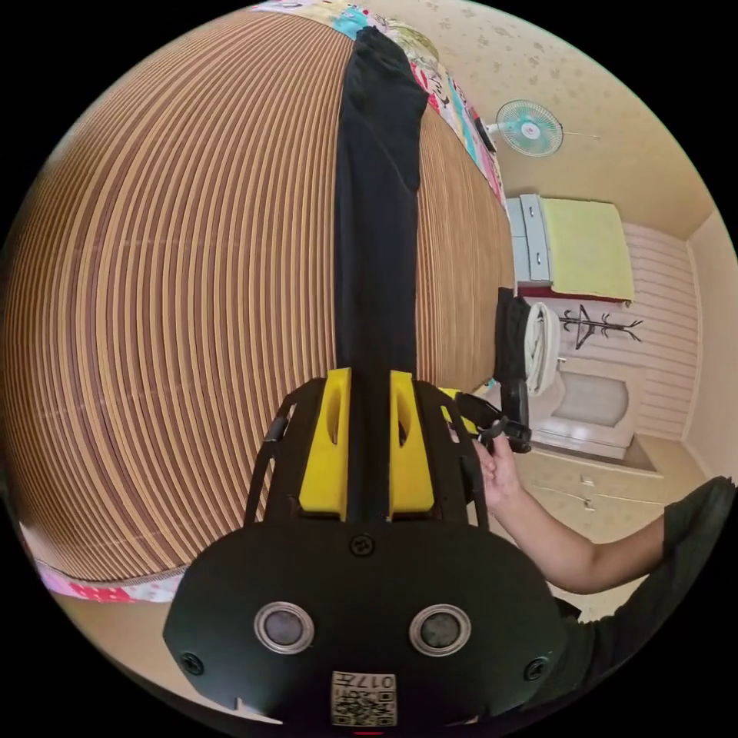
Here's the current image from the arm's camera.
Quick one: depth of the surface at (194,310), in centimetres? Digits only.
13.0

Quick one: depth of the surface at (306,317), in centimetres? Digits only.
20.7

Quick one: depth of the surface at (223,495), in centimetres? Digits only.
15.8

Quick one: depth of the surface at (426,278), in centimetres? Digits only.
34.8

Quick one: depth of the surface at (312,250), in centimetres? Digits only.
19.9

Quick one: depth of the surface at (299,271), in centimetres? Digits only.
19.4

